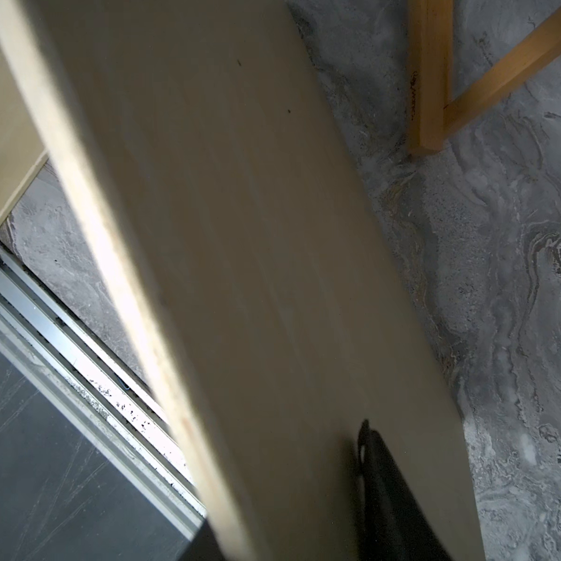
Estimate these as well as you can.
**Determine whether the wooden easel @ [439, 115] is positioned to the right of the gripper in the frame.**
yes

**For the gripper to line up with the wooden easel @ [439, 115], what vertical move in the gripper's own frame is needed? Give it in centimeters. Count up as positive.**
+7.9

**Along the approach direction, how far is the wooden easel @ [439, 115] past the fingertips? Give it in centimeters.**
25.4

